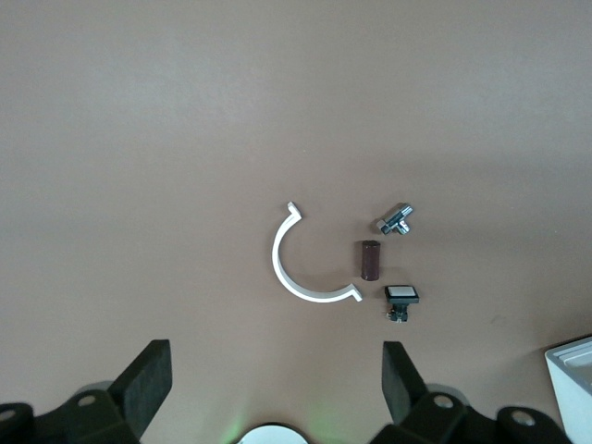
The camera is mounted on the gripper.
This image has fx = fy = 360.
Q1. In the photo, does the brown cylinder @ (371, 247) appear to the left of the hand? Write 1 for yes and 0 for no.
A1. 0

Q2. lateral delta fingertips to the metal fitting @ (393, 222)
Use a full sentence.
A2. Seen from the wrist camera, the metal fitting @ (393, 222) is offset from the fingertips by 16 centimeters to the right.

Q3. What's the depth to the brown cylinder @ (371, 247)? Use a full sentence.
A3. The camera is separated from the brown cylinder @ (371, 247) by 57 centimeters.

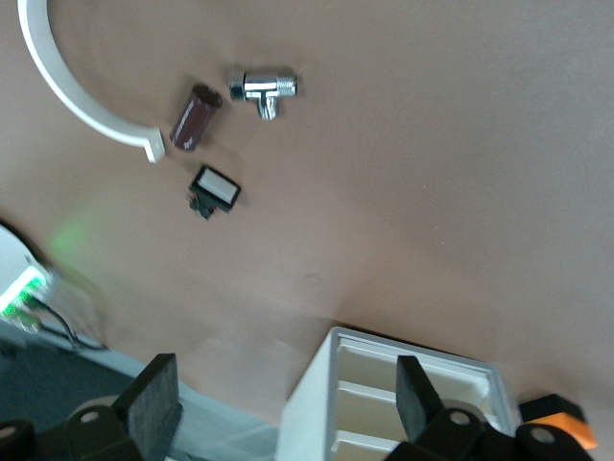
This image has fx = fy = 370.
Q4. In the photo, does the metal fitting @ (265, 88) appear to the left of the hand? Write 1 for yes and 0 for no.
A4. 1

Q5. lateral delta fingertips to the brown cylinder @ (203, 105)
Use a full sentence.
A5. Seen from the wrist camera, the brown cylinder @ (203, 105) is offset from the fingertips by 9 centimeters to the left.

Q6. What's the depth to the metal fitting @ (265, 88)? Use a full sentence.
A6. The camera is separated from the metal fitting @ (265, 88) by 32 centimeters.

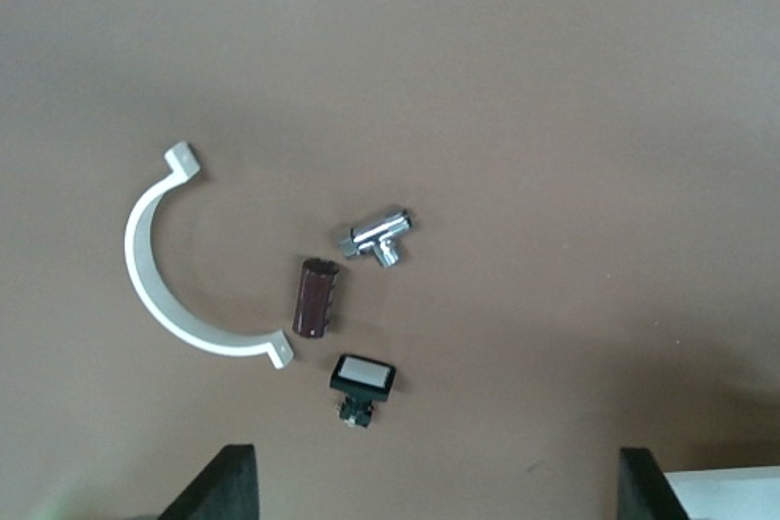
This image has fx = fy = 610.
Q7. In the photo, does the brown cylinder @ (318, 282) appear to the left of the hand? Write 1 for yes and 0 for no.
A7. 1

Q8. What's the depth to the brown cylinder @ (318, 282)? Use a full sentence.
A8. The camera is separated from the brown cylinder @ (318, 282) by 49 centimeters.

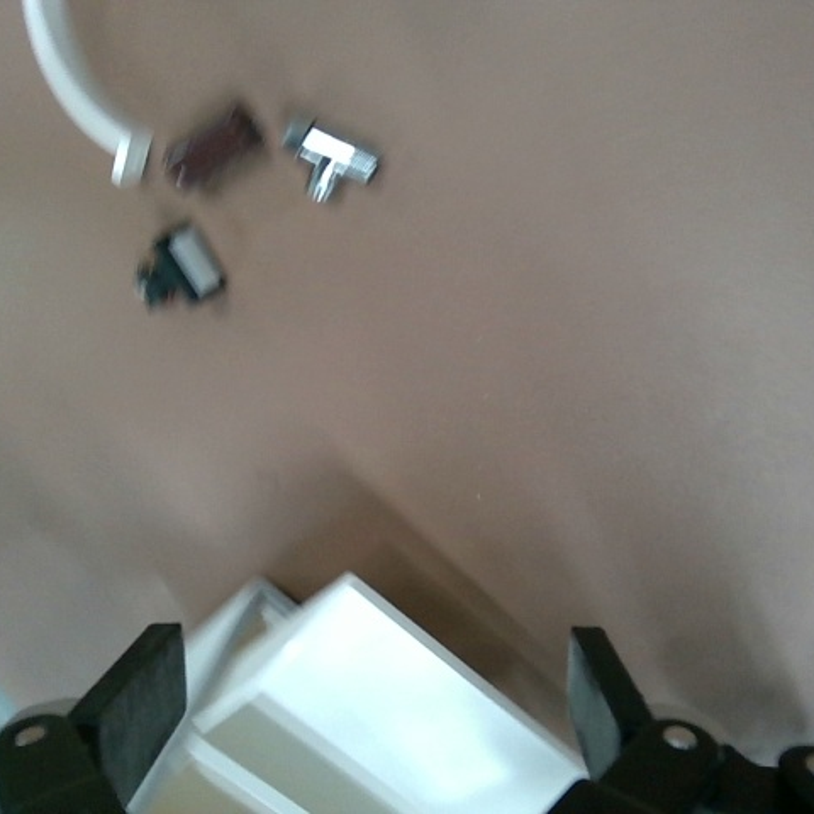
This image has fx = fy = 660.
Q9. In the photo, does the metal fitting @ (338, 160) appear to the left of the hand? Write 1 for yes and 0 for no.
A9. 1

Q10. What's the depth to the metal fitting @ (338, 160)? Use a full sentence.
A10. The camera is separated from the metal fitting @ (338, 160) by 39 centimeters.

